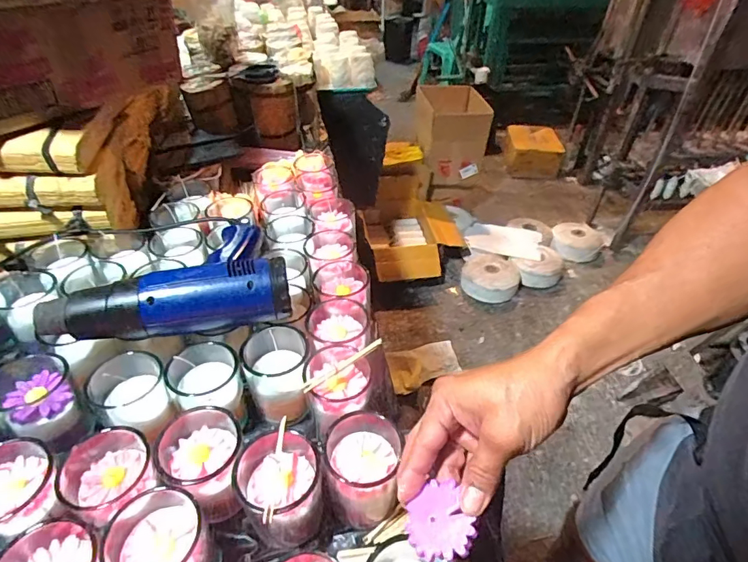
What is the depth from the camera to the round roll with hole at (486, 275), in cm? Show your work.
Edge pixels: (459, 278), (520, 278)
True size across the view ≈ 24.2 cm
Size in pixels = 520 − 459 = 61 px
Focal length ≈ 450 px
Distance from the camera = focal length × true size ÷ size in pixels = 450 × 24.2 ÷ 61 = 178.5 cm
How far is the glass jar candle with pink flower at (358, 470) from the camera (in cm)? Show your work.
Edge pixels: (366, 411), (354, 528)
True size across the view ≈ 11.5 cm
Size in pixels = √((366 − 354)² + (528 − 411)²) = 118 px
Distance from the camera = focal length × true size ÷ size in pixels = 450 × 11.5 ÷ 118 = 43.9 cm
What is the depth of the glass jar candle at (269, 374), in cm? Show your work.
Edge pixels: (274, 325), (274, 423)
True size across the view ≈ 11.1 cm
Size in pixels = 423 − 325 = 98 px
Distance from the camera = focal length × true size ÷ size in pixels = 450 × 11.1 ÷ 98 = 51.0 cm
